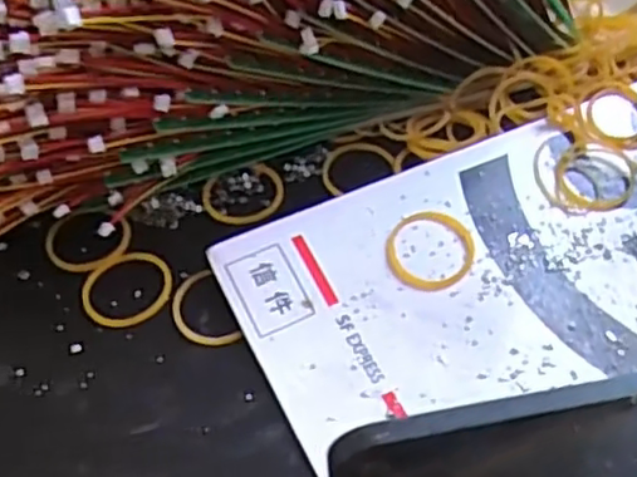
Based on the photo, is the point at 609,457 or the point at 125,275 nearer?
the point at 609,457

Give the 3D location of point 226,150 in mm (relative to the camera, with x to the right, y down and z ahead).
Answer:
(-35, -34, 306)

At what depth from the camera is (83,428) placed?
25.2cm

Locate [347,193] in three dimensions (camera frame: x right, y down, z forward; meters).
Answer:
(0.011, -0.017, 0.299)

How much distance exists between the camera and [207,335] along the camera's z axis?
0.887 feet

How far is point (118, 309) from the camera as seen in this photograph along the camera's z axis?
0.913ft

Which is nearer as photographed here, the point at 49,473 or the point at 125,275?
the point at 49,473

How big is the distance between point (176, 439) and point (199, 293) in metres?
0.053

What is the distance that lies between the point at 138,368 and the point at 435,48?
0.535ft

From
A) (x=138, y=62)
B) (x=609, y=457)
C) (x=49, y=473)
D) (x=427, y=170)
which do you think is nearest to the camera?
(x=609, y=457)

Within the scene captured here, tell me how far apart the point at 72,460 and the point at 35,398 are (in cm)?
2.6

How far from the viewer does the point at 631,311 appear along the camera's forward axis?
27.0cm

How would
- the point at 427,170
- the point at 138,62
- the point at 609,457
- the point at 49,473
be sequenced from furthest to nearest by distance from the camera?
the point at 427,170
the point at 138,62
the point at 49,473
the point at 609,457

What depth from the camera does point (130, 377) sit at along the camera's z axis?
10.34 inches

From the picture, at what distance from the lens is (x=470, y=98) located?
1.071 ft

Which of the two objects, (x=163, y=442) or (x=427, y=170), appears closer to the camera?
(x=163, y=442)

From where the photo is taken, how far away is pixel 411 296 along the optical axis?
274mm

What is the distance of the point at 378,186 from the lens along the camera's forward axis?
30.0cm

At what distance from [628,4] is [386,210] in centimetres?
17.1

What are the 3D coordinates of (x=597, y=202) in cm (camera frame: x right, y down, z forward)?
(10.6, -1.4, 29.8)

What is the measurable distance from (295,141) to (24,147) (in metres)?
0.103

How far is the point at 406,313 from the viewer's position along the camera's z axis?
271 millimetres

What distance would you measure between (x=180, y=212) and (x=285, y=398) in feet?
0.291
